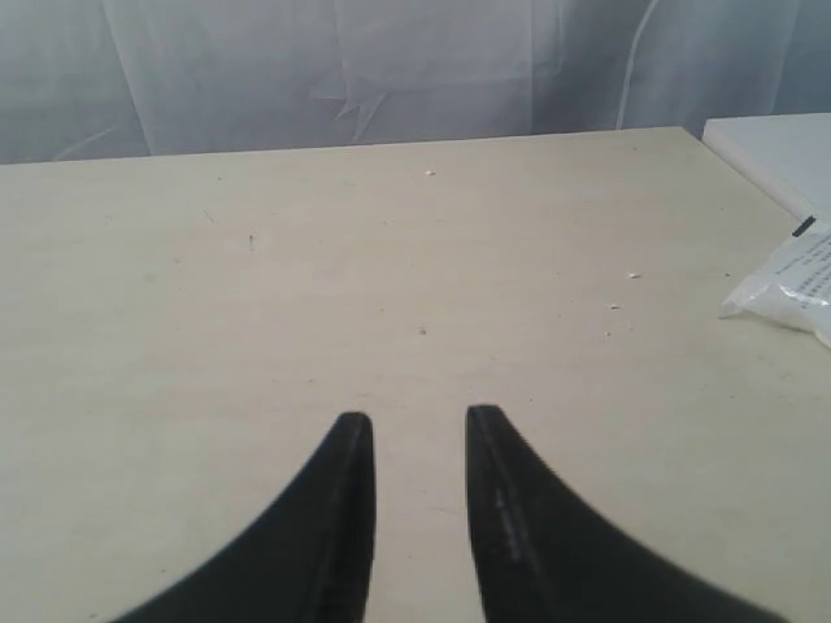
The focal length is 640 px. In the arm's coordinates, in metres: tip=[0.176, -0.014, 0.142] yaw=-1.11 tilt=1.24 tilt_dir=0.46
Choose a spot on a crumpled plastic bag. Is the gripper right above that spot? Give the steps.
Crumpled plastic bag: at (786, 287)
Spot straight below the gripper: below the image
Offset right in the image ≈ 0.238 m
Offset up in the image ≈ 0.240 m
Image right, in the arm's axes = (cos(yaw), sin(yaw)) = (cos(-1.11), sin(-1.11)) = (0.445, -0.896)
Image up, in the arm's axes = (-sin(yaw), cos(yaw)) = (0.896, 0.445)
Move = offset right × image right + offset up × image up = 0.238 × (0.445, -0.896) + 0.240 × (0.896, 0.445) = (0.321, -0.106) m
New position = tip + move = (0.176, -0.014) + (0.321, -0.106) = (0.497, -0.120) m
Distance to move = √(0.321² + (-0.106)²) = 0.338 m
Lined up (within 0.02 m)? 0.338 ≥ 0.02, so no
